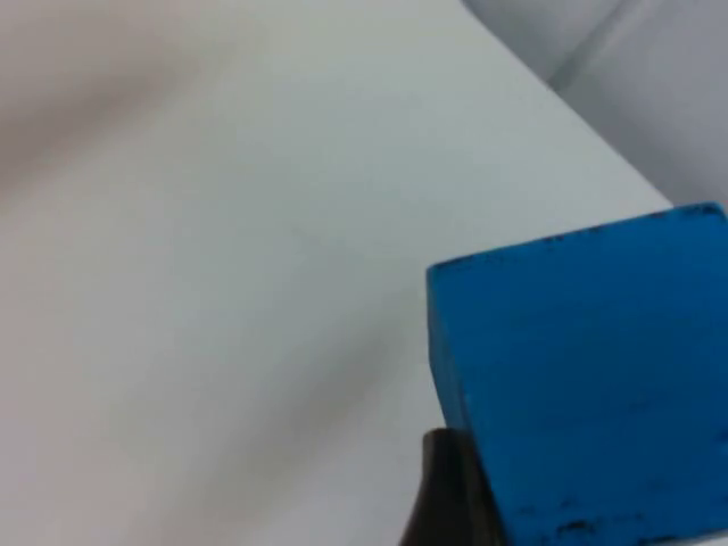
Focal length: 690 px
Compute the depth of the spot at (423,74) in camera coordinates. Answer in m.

Maybe 0.438 m.

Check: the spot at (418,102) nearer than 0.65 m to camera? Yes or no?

yes

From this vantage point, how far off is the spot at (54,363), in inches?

It's roughly 11.2 in from the lens.

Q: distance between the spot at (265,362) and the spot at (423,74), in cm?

Roughly 22.5 cm.

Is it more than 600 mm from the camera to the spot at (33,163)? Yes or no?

no

